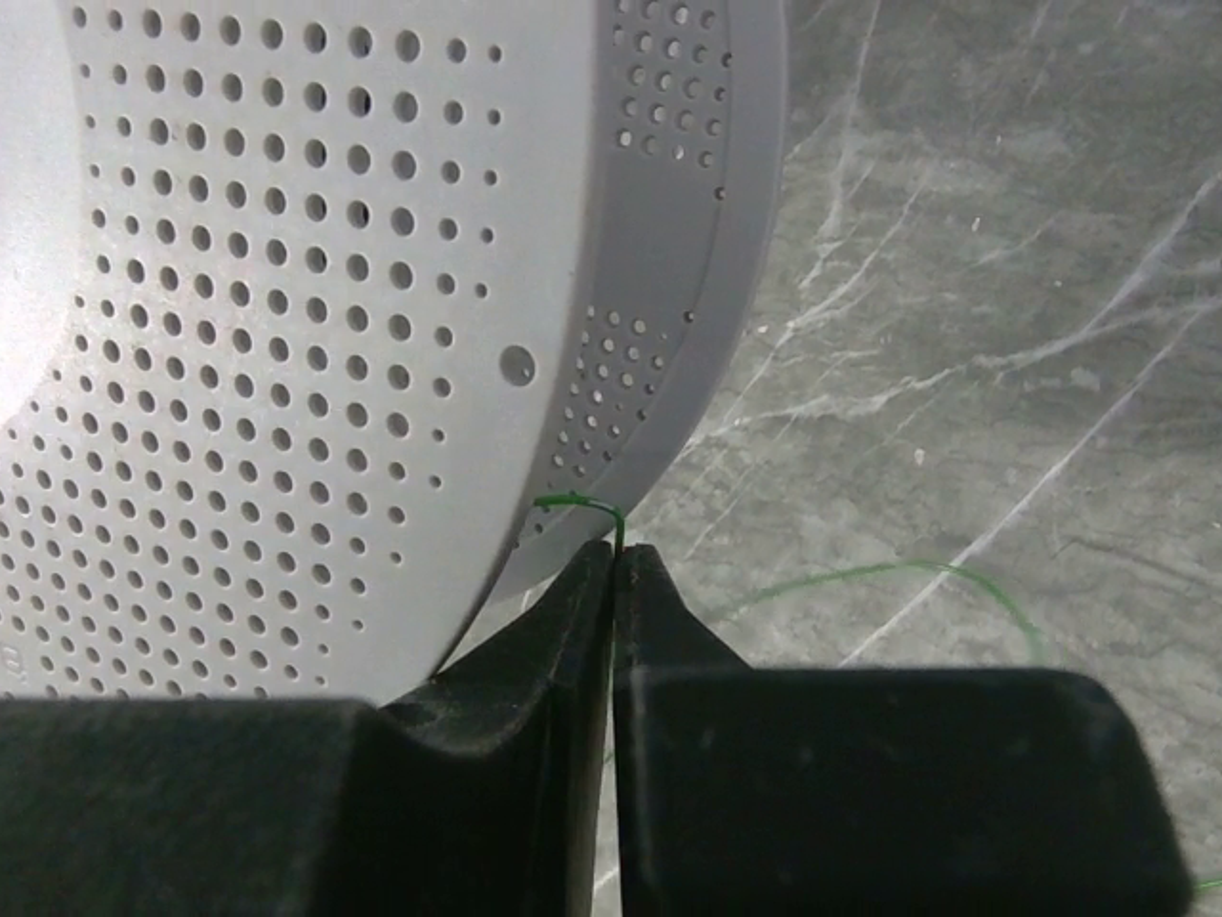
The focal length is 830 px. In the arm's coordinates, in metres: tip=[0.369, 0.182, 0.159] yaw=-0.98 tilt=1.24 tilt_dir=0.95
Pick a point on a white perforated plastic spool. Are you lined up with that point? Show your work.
White perforated plastic spool: pixel (188, 447)
Where the gripper would land if it went straight down: (618, 558)
Gap right in the picture: about -0.015 m
Gap up in the picture: about 0.012 m
Picture right, in the arm's axes = (cos(yaw), sin(yaw)) = (cos(-0.98), sin(-0.98)) = (0.557, -0.830)
Picture up, in the arm's axes = (-sin(yaw), cos(yaw)) = (0.830, 0.557)
Move = gap right * picture right + gap up * picture up = -0.015 * (0.557, -0.830) + 0.012 * (0.830, 0.557) = (0.002, 0.019) m
Target = tip + move = (0.369, 0.182) + (0.002, 0.019) = (0.371, 0.201) m
Length of the move = sqrt(0.002^2 + 0.019^2) = 0.019 m
Lined up (within 0.02 m)? 0.019 < 0.02, so yes
